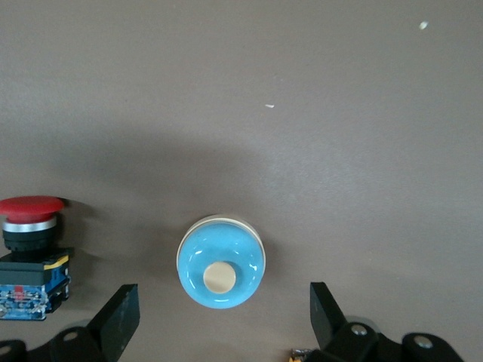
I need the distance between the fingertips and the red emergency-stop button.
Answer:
13.6 centimeters
